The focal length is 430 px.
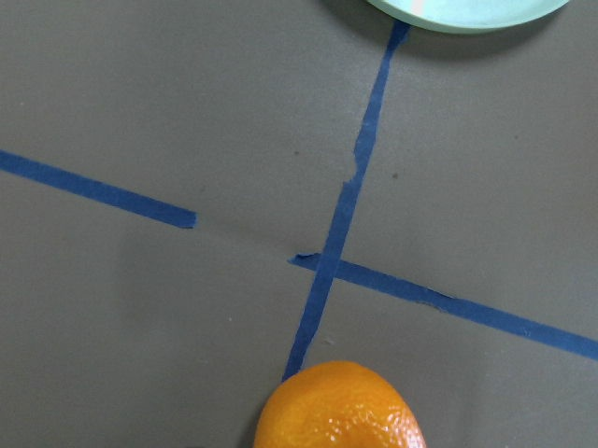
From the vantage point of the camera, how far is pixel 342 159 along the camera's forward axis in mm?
231

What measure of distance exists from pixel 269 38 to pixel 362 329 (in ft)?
0.54

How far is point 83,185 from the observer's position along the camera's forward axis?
0.22m

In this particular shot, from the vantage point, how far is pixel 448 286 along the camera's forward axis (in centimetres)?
22.8

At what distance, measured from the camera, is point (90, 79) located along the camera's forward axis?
0.23m

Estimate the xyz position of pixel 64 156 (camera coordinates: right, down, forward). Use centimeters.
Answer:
(-12.0, -3.4, 21.9)

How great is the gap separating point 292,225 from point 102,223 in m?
0.10

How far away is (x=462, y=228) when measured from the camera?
0.763 feet

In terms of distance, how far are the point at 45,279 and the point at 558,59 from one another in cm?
30.3

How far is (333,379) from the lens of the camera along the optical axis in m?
0.18

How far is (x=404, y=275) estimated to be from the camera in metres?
0.23

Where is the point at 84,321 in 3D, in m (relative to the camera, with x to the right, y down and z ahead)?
(-0.105, 0.048, 0.211)

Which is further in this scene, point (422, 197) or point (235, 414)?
point (422, 197)

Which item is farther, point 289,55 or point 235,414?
point 289,55

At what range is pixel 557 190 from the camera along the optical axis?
9.44 inches

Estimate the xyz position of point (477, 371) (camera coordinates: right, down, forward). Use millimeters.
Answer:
(92, 78, 224)

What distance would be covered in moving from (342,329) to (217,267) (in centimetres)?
7.1

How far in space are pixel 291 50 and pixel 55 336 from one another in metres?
0.19

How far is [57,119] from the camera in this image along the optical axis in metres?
0.22

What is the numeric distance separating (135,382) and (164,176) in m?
0.10
